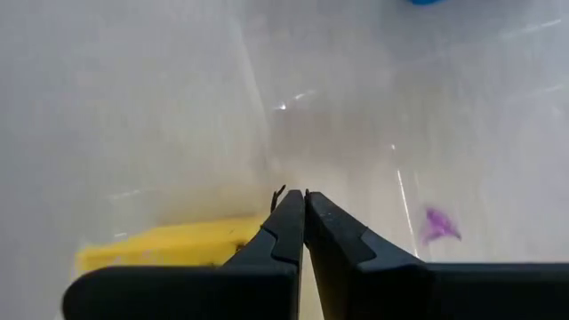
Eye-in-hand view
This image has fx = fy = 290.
Operator: distance from camera to pixel (285, 34)? Tell me briefly.
Robot: 17.4 cm, roughly.
Operator: From this vantage point, how far off is pixel (186, 212)? Tell me briefly.
Robot: Estimated at 21.4 cm.
Operator: What depth does the camera see pixel (430, 28) at? Tell me briefly.
Robot: 15.9 cm, roughly.
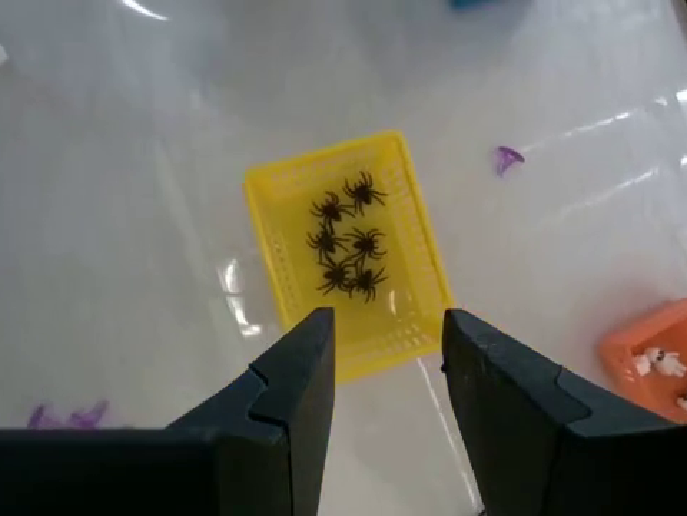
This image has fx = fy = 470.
Operator: distance from camera to pixel (594, 354)? Tell me briefly.
Robot: 38.2 cm, roughly.
Operator: From this vantage point, how far off is pixel (225, 27)? Tell me briefly.
Robot: Estimated at 36.3 cm.
Operator: What depth does the camera see pixel (634, 111) at? Tell me briefly.
Robot: 39.3 cm, roughly.
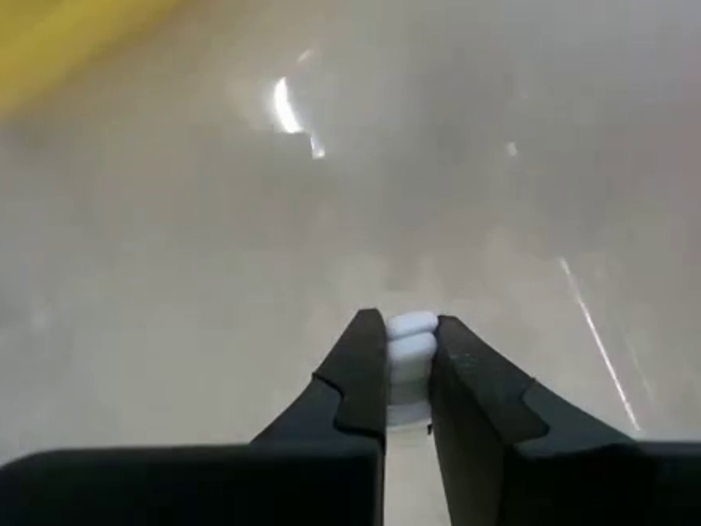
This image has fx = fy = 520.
Operator: distance from camera to pixel (190, 174)? Tell me briefly.
Robot: 14.6 cm, roughly.
Operator: From this vantage point, how far off is pixel (477, 442)? Tell me briefly.
Robot: Estimated at 7.2 cm.
Operator: What depth does the camera see pixel (376, 24) at? Tell me briefly.
Robot: 12.9 cm, roughly.
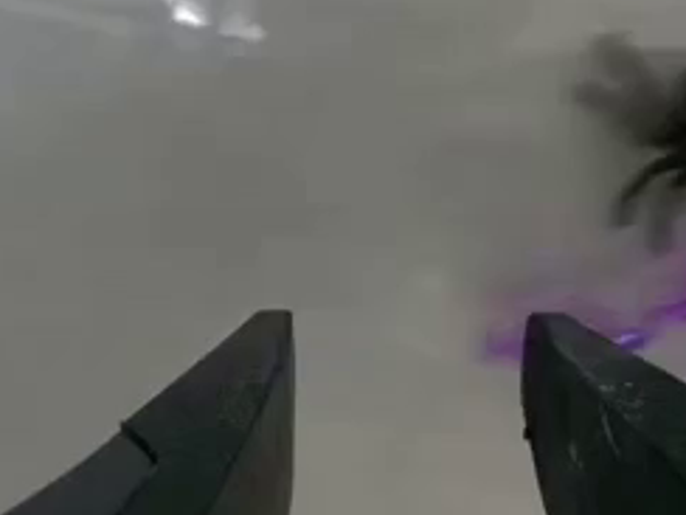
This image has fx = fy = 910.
Operator: distance from camera to pixel (248, 167)? Tell me briefly.
Robot: 12.5 cm, roughly.
Operator: From this vantage point, how far off is pixel (378, 229)? Tell me briefly.
Robot: Estimated at 12.8 cm.
Operator: What depth does the camera see pixel (366, 128) at? Tell me briefly.
Robot: 12.4 cm, roughly.
